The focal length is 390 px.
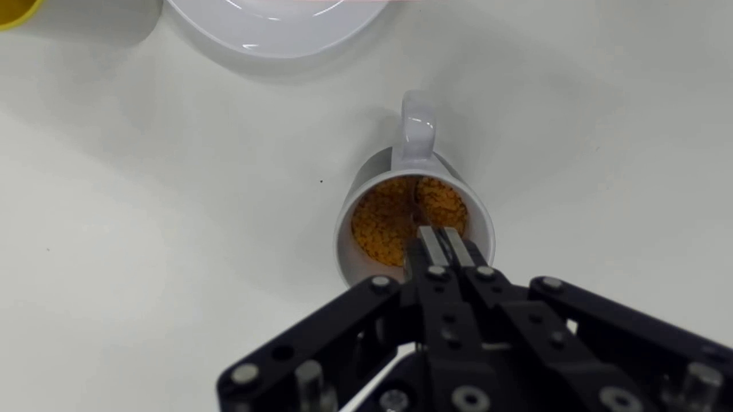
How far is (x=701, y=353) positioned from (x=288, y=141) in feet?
0.868

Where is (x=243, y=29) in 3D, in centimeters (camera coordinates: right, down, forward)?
(-8.1, -12.2, 27.1)

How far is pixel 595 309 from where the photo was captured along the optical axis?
4.25 inches

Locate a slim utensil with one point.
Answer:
[422,214]

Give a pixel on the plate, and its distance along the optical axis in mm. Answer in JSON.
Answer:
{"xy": [286, 50], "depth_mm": 270}

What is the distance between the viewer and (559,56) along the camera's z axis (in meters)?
0.272

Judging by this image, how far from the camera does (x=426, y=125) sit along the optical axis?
20.5cm

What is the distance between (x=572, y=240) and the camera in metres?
0.311

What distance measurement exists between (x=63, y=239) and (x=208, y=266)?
0.128 meters

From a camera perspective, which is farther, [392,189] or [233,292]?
[233,292]

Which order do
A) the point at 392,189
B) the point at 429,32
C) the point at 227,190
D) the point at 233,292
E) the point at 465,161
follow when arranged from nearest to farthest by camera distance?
the point at 392,189
the point at 429,32
the point at 465,161
the point at 227,190
the point at 233,292

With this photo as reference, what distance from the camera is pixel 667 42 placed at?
264mm

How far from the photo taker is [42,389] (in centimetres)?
39.5

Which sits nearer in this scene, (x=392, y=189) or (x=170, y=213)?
(x=392, y=189)

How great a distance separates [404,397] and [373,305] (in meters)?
0.029

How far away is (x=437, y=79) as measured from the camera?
0.925 feet

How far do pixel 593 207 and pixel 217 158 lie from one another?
29.5cm

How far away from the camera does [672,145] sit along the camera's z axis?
11.18 inches

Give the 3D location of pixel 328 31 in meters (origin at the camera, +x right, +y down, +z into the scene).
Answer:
(-0.022, -0.118, 0.266)
